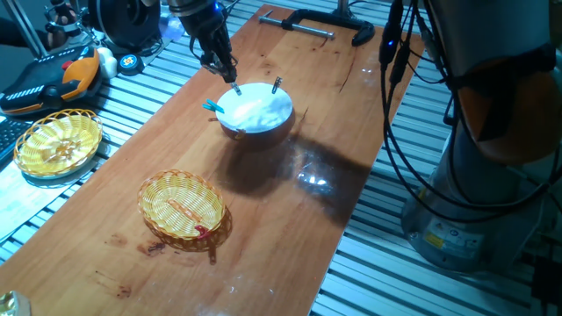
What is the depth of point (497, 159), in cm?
50.0
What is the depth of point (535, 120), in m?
0.457
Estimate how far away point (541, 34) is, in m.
0.434
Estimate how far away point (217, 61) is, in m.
0.750
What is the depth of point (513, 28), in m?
0.437
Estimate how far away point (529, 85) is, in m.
0.448
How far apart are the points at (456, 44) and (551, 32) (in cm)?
9.5
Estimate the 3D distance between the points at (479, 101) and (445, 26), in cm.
9.8
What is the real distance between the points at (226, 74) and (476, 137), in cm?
48.6
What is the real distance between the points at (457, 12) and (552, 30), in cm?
9.9
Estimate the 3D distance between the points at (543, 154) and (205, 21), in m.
0.550
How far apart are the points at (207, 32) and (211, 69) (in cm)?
7.4
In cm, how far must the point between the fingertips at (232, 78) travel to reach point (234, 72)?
1.4
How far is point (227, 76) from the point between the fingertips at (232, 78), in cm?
2.7
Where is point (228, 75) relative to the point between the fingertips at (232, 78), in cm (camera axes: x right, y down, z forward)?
-0.3, -0.1, -3.0
